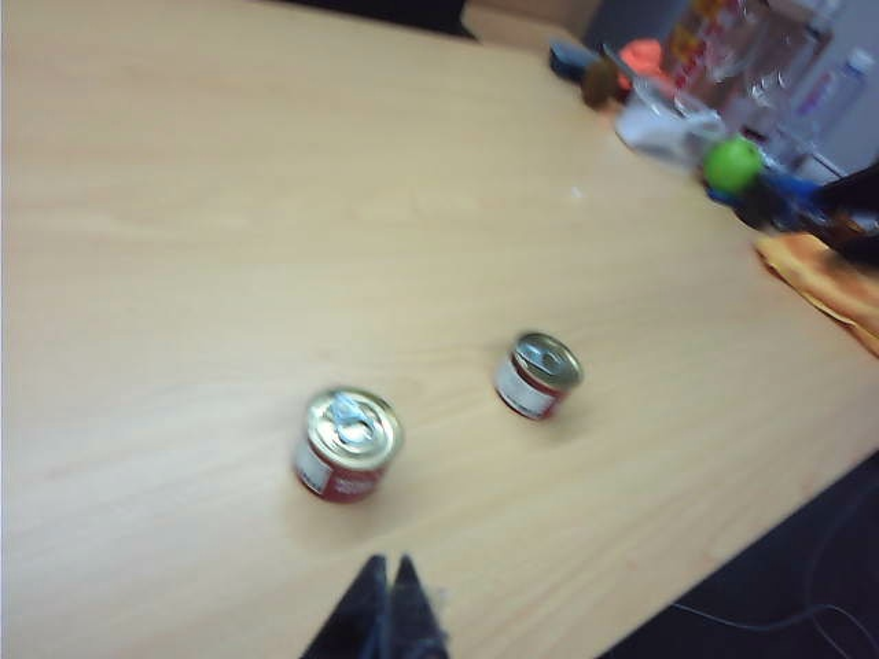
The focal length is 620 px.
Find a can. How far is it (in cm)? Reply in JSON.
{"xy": [352, 440], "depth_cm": 33.3}
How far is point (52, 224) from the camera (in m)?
0.415
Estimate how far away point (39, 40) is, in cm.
56.2
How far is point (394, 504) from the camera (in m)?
0.364
